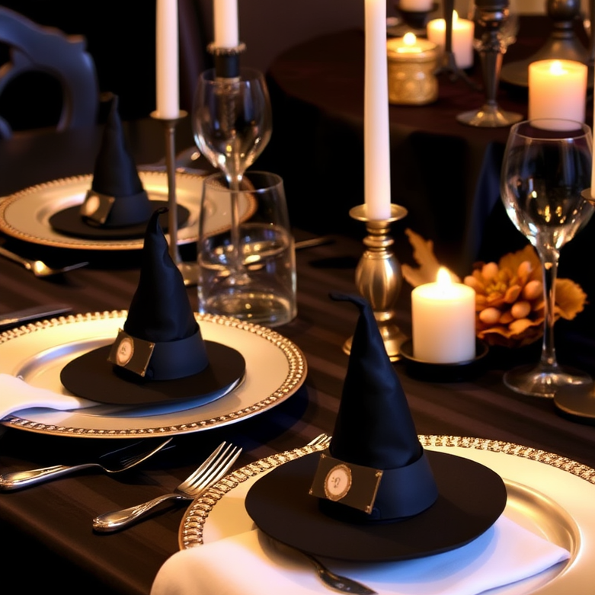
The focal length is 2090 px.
Distance of point column 95, row 402 relative to the pointed witch hat near column 375, row 477? Give it in meters. Number only.

0.3

Would you say point column 95, row 402 is behind the pointed witch hat near column 375, row 477, depth-wise, from the camera's view?

yep

How far does point column 496, row 327 sit from the white plate near column 536, row 506? Give it in meters. Number only.

0.3

How far away from the viewer does the white plate near column 536, row 506 sit? Give it in meters. Number only.

1.4

